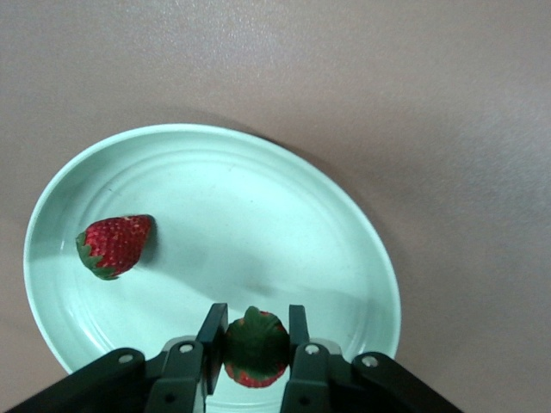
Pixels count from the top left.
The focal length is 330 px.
**Question:** depth from camera for the spot at pixel (80,305)
Reply in plain English.
**Answer:** Measured from the camera, the spot at pixel (80,305) is 19.4 centimeters away.

**Question:** depth from camera for the strawberry @ (254,347)
Reply in plain English.
**Answer:** Measured from the camera, the strawberry @ (254,347) is 13.5 centimeters away.

**Question:** depth from camera for the spot at pixel (495,286)
Reply in plain English.
**Answer:** Measured from the camera, the spot at pixel (495,286) is 17.3 centimeters away.

**Question:** depth from camera for the spot at pixel (247,243)
Reply in plain English.
**Answer:** Measured from the camera, the spot at pixel (247,243) is 17.4 centimeters away.

**Question:** depth from camera for the spot at pixel (107,298)
Reply in plain English.
**Answer:** Measured from the camera, the spot at pixel (107,298) is 19.5 centimeters away.

**Question:** depth from camera for the spot at pixel (61,354)
Reply in plain English.
**Answer:** Measured from the camera, the spot at pixel (61,354) is 19.6 centimeters away.

